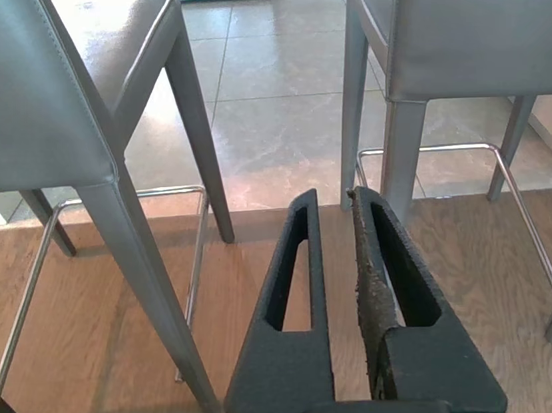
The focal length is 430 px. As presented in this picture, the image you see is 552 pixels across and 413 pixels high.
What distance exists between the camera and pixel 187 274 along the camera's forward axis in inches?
38.92

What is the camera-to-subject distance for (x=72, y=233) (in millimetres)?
1114

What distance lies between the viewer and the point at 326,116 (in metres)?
1.424

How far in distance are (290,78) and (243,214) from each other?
2.417 feet

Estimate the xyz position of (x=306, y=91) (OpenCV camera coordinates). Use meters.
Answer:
(0.112, -0.410, 1.557)

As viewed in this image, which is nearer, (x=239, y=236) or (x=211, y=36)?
(x=239, y=236)

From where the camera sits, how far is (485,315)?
83.0 cm

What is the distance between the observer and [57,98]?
336 millimetres

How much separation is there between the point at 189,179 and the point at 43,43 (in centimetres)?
93.5

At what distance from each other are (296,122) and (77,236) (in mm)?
723

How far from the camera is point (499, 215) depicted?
40.36 inches

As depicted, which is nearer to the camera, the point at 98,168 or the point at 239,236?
the point at 98,168

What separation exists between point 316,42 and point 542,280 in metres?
1.369

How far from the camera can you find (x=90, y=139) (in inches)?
14.45

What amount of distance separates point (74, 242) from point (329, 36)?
4.456 ft

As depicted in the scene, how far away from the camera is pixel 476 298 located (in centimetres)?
86.1

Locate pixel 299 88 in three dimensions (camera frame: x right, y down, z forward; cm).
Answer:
(8.6, -42.3, 157.0)

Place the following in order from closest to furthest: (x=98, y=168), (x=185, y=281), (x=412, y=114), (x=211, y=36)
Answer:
(x=98, y=168) → (x=412, y=114) → (x=185, y=281) → (x=211, y=36)

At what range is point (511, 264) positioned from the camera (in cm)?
91.5

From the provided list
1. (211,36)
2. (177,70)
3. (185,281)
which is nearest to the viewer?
(177,70)

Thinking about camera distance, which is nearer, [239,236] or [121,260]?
[121,260]

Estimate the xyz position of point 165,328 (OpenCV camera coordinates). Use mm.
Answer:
(-137, 153, 547)

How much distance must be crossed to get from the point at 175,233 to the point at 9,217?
1.492ft
